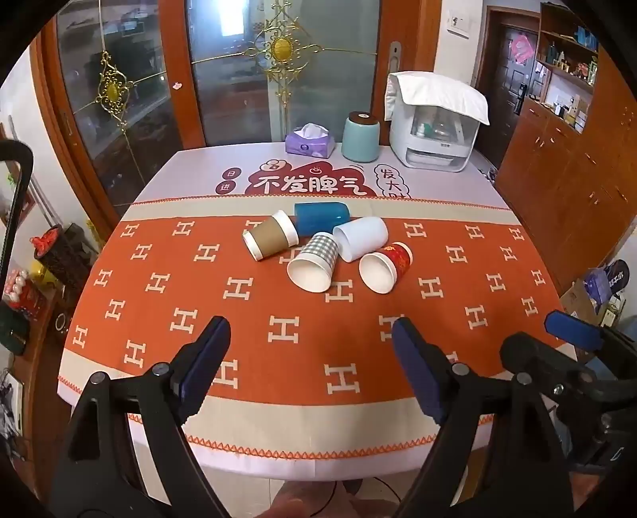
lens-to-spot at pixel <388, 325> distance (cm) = 37.6
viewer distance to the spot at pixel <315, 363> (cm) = 33.7
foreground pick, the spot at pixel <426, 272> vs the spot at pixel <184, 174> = spot at pixel <426, 272>
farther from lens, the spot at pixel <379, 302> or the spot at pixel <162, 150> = spot at pixel <162, 150>
